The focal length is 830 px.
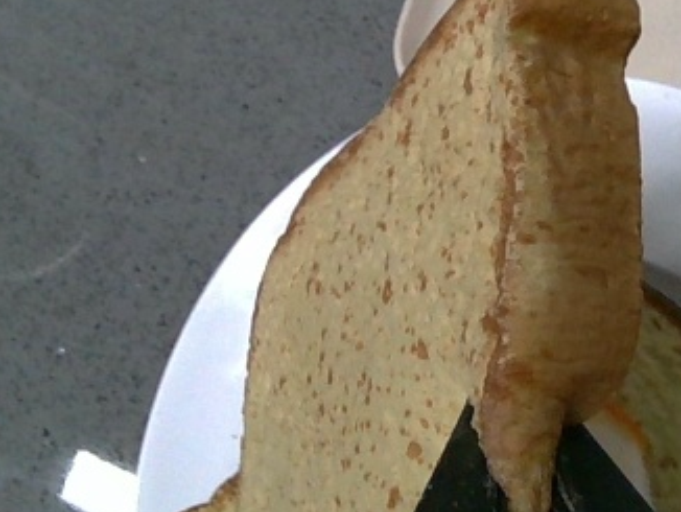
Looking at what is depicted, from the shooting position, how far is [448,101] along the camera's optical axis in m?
0.106

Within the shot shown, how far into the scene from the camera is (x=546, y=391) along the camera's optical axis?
8.0cm

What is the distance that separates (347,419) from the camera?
13.4 cm

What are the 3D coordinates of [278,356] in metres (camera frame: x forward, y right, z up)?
(0.182, -0.013, -0.021)

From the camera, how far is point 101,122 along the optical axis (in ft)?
1.360

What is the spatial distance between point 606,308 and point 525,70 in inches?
1.06

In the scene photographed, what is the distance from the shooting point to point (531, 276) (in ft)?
0.265

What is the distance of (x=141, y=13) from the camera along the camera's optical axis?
1.416 feet

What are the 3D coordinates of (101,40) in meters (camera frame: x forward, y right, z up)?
(0.444, -0.124, 0.112)

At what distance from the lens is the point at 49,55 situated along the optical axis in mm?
471

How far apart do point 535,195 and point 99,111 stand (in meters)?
0.369

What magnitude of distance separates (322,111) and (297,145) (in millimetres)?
16

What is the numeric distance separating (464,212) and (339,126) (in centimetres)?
22.8

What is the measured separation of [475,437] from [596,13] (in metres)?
0.049

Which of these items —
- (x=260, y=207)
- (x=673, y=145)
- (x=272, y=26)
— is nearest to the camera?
(x=673, y=145)

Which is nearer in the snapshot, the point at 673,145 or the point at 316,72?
the point at 673,145

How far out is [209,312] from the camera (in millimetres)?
279

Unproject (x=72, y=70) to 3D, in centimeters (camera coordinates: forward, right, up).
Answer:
(45.1, -14.0, 9.8)

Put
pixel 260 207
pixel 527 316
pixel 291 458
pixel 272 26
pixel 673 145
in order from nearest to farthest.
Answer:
pixel 527 316 < pixel 291 458 < pixel 673 145 < pixel 260 207 < pixel 272 26

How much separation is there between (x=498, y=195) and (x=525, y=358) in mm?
17

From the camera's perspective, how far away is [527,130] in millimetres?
85

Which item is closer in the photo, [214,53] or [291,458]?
[291,458]

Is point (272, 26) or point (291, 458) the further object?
point (272, 26)
